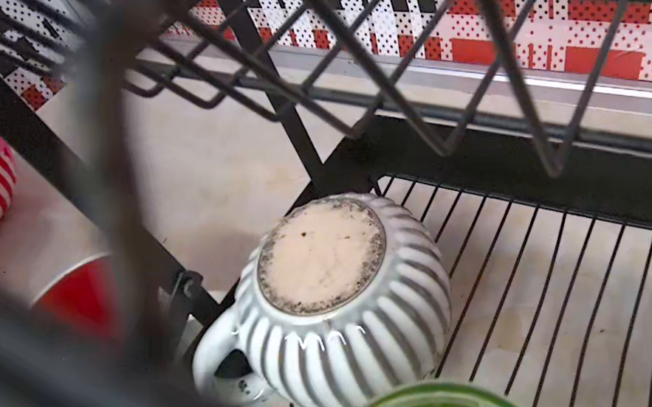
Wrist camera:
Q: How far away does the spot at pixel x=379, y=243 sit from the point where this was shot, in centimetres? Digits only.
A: 21.8
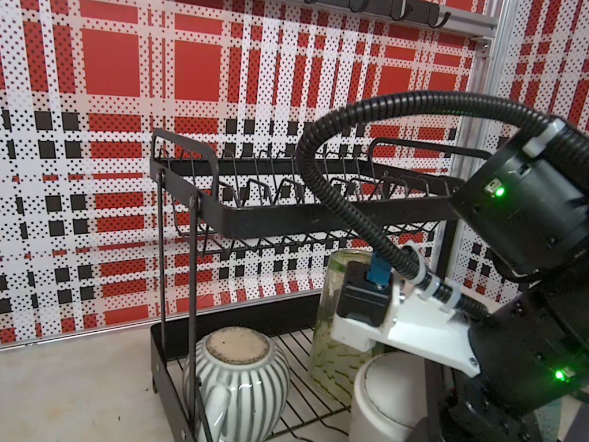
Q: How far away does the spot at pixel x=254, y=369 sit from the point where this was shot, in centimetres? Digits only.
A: 32.3
